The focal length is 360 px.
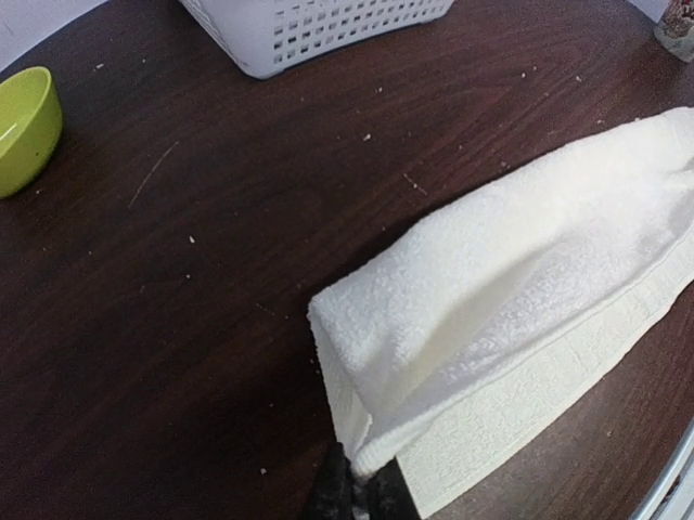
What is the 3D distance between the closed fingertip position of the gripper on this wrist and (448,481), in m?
0.08

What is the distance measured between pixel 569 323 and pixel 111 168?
299 millimetres

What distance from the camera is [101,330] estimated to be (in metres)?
0.17

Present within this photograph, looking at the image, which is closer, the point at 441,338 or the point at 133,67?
the point at 441,338

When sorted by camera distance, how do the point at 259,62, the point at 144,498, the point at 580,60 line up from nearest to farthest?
the point at 144,498 → the point at 259,62 → the point at 580,60

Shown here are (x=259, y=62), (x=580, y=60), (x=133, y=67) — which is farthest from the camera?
(x=580, y=60)

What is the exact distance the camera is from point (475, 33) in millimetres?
273

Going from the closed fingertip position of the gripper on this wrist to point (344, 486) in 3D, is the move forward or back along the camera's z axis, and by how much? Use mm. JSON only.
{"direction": "back", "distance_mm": 21}

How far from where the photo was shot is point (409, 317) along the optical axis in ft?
0.52

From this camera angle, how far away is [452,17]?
0.918 feet

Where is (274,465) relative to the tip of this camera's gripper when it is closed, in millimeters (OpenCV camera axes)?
(-39, 37, 57)

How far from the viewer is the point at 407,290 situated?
16.4 cm

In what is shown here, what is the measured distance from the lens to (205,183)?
0.20m

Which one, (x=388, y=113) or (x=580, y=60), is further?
(x=580, y=60)

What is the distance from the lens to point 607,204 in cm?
19.9

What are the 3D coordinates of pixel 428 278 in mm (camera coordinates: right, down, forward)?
(34, 4, 167)

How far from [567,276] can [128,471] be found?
25.4 cm

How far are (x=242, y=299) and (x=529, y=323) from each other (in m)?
0.14

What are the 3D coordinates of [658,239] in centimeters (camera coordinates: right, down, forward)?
(20.8, -2.1, 19.1)

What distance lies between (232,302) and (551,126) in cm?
25.0

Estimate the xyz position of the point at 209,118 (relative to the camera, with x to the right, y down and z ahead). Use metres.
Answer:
(-0.099, -0.104, 0.220)

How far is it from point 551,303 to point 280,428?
14.8 cm

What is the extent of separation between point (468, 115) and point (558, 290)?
13.5 cm

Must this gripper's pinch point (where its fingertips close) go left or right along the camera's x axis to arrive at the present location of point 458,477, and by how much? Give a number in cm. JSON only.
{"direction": "right", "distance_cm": 4.6}

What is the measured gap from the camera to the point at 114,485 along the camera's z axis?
0.14 meters

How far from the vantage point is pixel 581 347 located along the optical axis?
171 millimetres

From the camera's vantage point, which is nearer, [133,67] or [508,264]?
[508,264]
